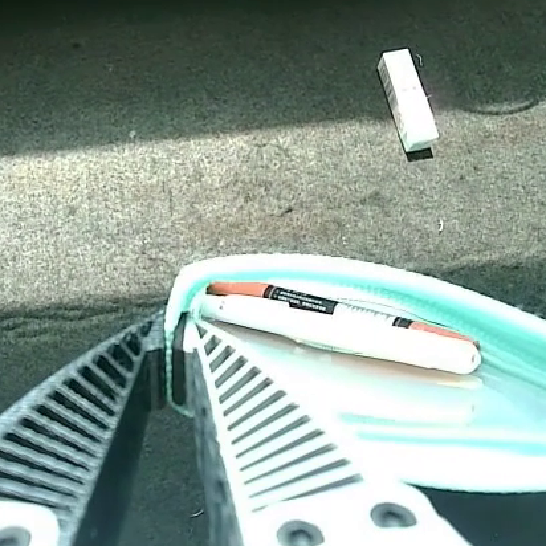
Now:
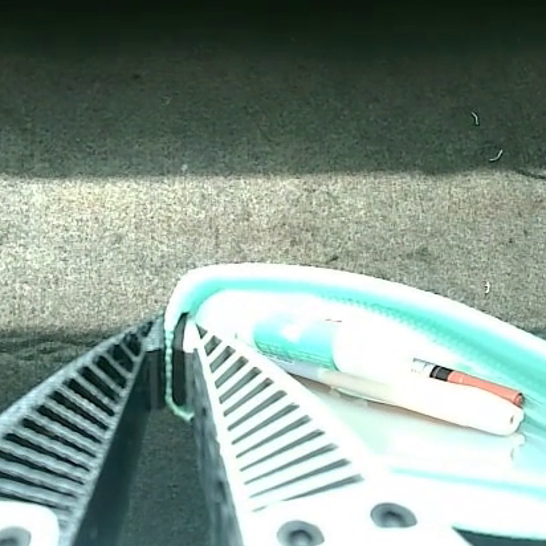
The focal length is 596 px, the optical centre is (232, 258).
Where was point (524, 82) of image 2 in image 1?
[465, 19]
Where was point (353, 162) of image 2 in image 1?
[301, 113]
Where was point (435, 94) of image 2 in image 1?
[378, 38]
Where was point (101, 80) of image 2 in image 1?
[41, 52]
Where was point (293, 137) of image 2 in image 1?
[239, 93]
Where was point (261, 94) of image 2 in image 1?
[204, 53]
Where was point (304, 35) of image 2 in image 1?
out of view
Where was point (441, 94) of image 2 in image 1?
[384, 38]
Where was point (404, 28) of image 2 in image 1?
out of view
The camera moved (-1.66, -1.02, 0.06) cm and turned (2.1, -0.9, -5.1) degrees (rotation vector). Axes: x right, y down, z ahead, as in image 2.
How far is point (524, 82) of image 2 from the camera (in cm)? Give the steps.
In image 1: (465, 19)
Lens distortion: small
With the camera's turn undone = (465, 19) rotated by (-2.1, 0.9, 5.1) degrees = (492, 64)
Disparity in x = 492 − 524 = -32 px
Pixels from centre = 492 − 232 = 260 px
Depth = (focal length × move right − pixels from centre × move ahead) ÷ disparity = (596 × (-1.66) − 260 × 0.06) ÷ (-32) = (-989.36 − 15.6) ÷ (-32) = -1004.96 ÷ (-32) = 31.4 cm
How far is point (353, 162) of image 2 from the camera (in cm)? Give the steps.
In image 1: (301, 113)
Lens distortion: small
With the camera's turn undone = (301, 113) rotated by (-2.1, 0.9, 5.1) degrees = (321, 143)
Disparity in x = 321 − 353 = -32 px
Pixels from centre = 321 − 232 = 89 px
Depth = (focal length × move right − pixels from centre × move ahead) ÷ disparity = (596 × (-1.66) − 89 × 0.06) ÷ (-32) = (-989.36 − 5.34) ÷ (-32) = -994.7 ÷ (-32) = 31.1 cm
